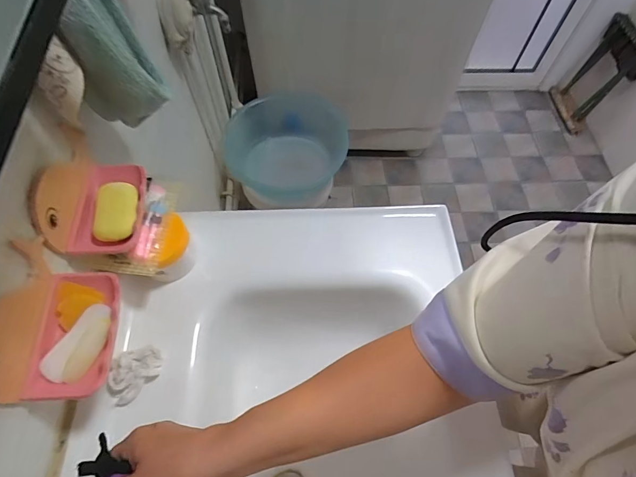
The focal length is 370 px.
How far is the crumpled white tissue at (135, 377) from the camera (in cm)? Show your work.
Edges: (109, 394), (157, 348)
Actual span ≈ 8.1 cm
Span in the image = sqrt((157 - 109)^2 + (394 - 348)^2) = 66 px
Depth = focal length * actual span / span in the image = 370 * 8.1 / 66 = 45.4 cm
